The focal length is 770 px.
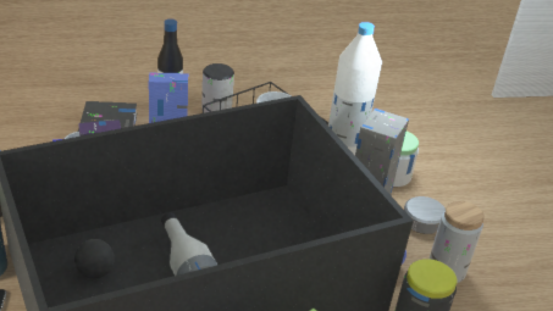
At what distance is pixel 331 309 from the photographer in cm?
129.5

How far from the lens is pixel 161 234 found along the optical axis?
4.865 ft

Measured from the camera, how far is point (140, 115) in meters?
1.819

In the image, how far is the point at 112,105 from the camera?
5.876 feet

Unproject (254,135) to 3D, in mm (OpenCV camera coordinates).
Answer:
(-45, -38, 1524)

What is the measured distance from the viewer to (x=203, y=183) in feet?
5.040

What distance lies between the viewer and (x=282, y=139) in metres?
1.563

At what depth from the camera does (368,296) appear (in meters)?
1.321

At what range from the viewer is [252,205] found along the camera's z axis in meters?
1.581

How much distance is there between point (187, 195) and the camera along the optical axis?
1536 millimetres
